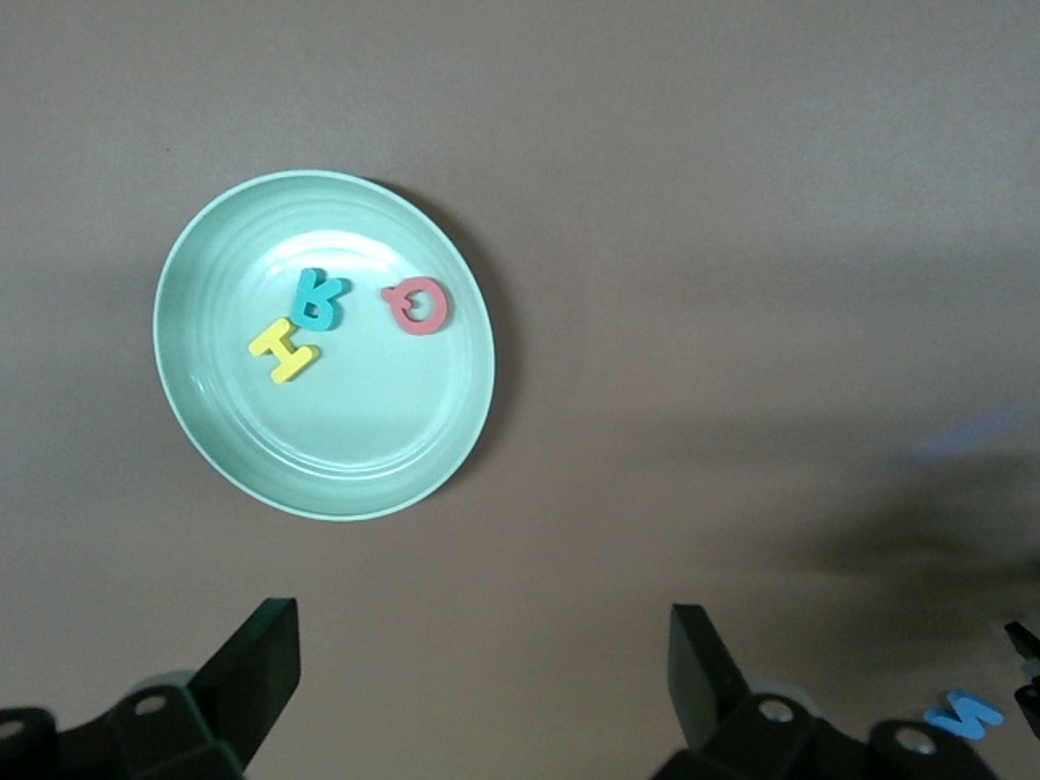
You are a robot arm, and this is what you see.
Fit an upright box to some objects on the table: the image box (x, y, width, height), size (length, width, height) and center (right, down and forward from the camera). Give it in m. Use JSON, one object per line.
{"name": "mint green plate", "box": [154, 171, 340, 349], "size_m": [0.194, 0.192, 0.023], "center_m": [-0.112, -0.022, 0.366]}

